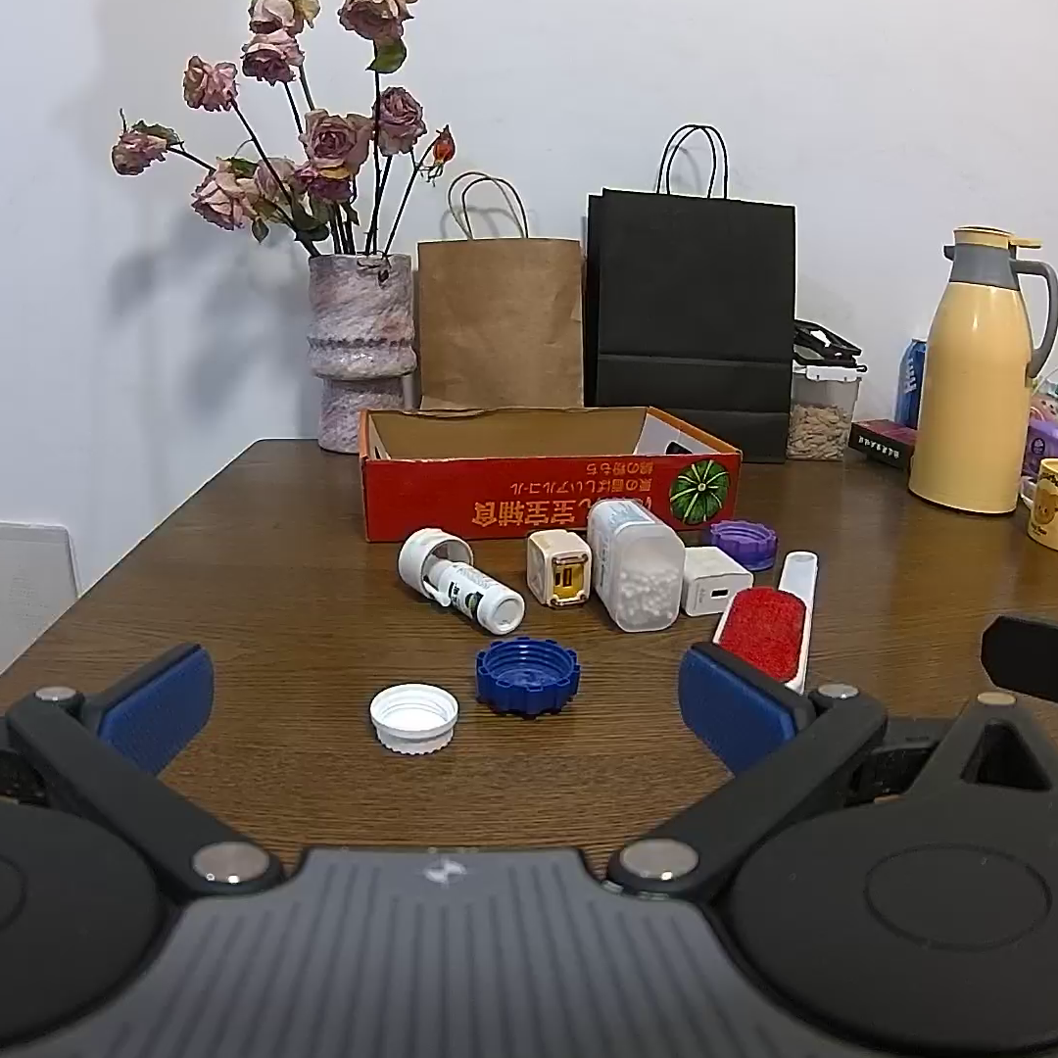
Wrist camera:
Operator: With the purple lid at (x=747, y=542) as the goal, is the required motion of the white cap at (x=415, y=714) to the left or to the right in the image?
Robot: Right.
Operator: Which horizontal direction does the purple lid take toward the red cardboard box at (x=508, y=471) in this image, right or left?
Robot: Left.
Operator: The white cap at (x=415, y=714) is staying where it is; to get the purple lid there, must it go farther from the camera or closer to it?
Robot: Closer.
